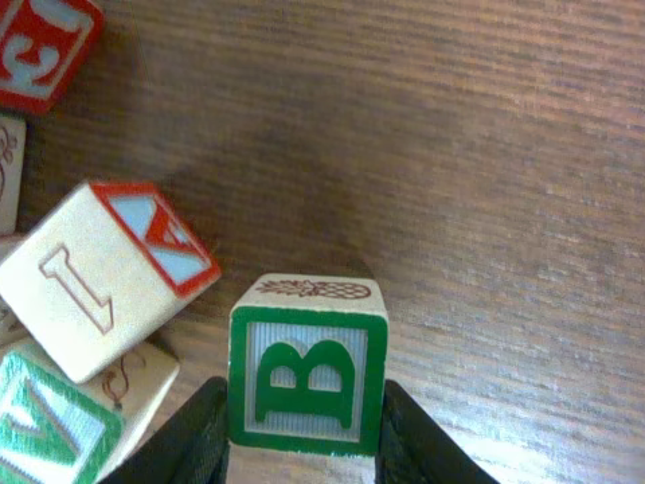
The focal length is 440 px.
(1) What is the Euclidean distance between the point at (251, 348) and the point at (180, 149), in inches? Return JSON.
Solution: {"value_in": 2.3}
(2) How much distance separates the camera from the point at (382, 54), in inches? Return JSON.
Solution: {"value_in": 4.1}
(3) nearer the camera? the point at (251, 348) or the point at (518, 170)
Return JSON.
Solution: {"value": "point at (251, 348)"}
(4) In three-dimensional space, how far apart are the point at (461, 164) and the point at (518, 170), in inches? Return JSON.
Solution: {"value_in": 0.5}
